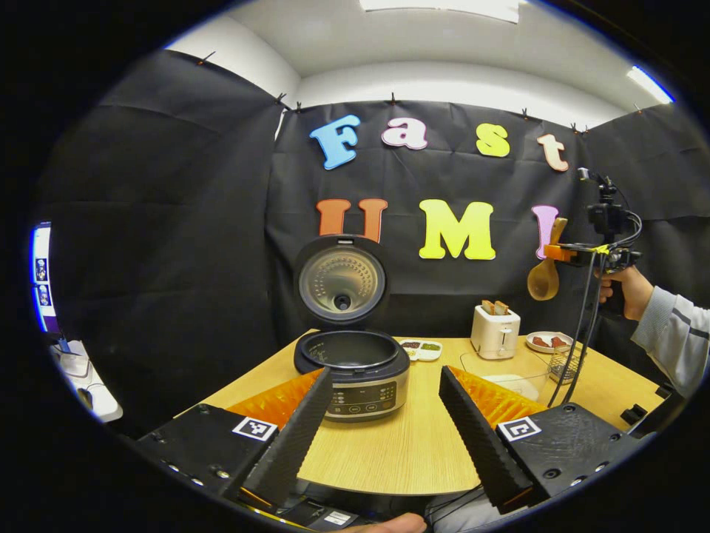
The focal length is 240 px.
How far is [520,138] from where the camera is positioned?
2.742 ft

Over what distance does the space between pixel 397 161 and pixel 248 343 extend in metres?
1.154

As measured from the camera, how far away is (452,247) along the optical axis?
0.942m

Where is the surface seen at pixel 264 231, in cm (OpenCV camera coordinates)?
(-43.3, -18.4, 104.6)

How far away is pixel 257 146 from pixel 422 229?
921mm

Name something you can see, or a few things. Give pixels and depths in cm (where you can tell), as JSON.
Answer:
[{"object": "divided dish", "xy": [420, 348], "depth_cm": 73.5}, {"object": "spoon", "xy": [546, 275], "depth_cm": 39.4}, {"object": "rice cooker", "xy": [359, 369], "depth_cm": 36.1}, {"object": "toaster", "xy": [495, 332], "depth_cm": 59.0}, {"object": "wire basket", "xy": [562, 364]}, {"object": "round wooden table", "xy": [396, 452]}]

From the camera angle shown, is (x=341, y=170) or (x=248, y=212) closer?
(x=248, y=212)

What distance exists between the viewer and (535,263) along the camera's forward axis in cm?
83.1

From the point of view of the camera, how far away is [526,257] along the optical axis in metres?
0.845

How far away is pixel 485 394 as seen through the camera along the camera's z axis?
0.093 meters

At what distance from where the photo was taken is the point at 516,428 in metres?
0.053

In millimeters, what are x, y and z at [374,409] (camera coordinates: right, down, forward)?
(22, 286, 347)

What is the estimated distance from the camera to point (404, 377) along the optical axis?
14.44 inches

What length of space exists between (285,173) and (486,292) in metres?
1.135

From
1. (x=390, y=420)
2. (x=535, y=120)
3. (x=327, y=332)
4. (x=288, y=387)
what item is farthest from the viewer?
(x=535, y=120)

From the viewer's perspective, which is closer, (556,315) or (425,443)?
(425,443)

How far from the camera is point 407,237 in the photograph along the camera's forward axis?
3.217ft

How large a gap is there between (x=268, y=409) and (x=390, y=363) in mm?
337
